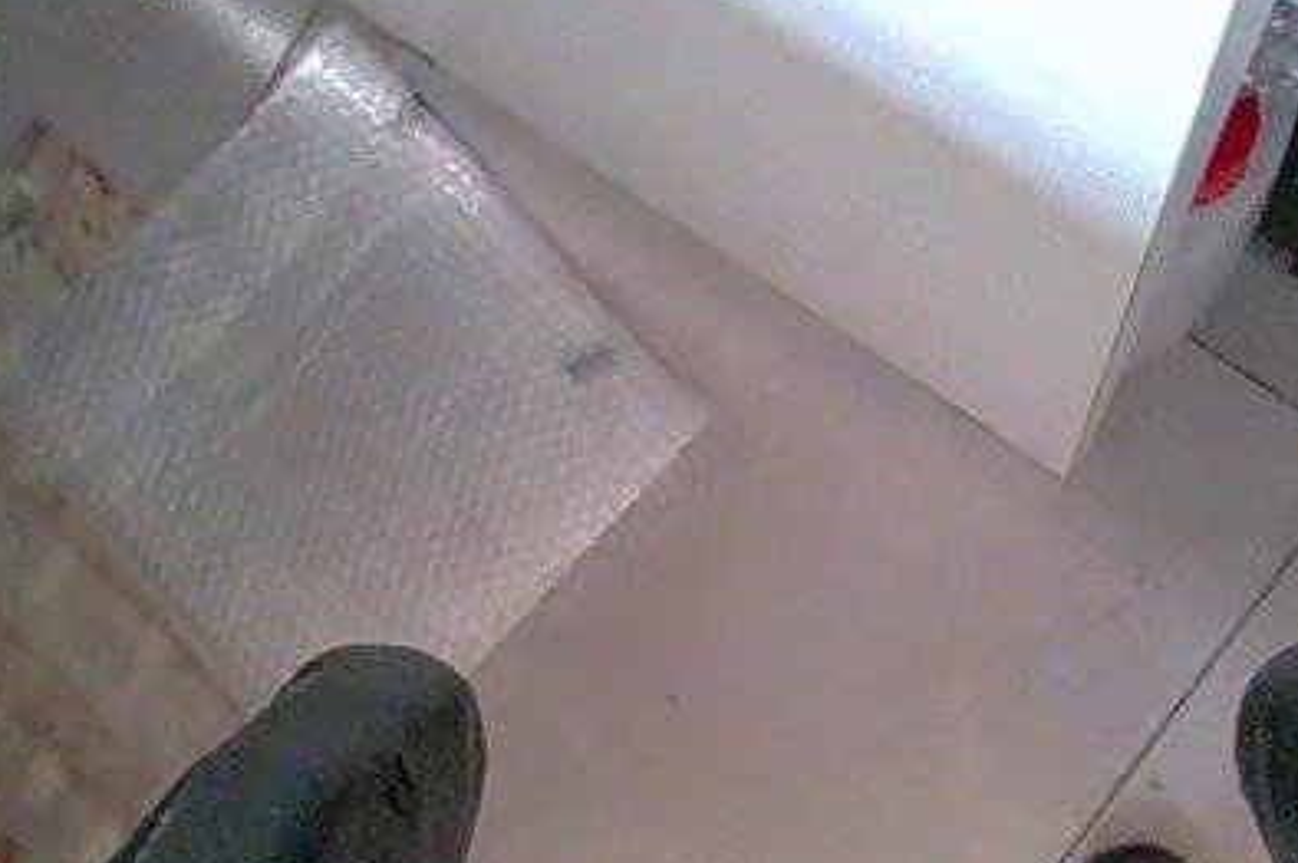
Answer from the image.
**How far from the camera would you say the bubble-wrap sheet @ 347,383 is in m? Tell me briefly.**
Maybe 0.708 m.

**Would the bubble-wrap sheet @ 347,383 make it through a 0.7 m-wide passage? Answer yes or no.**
Yes

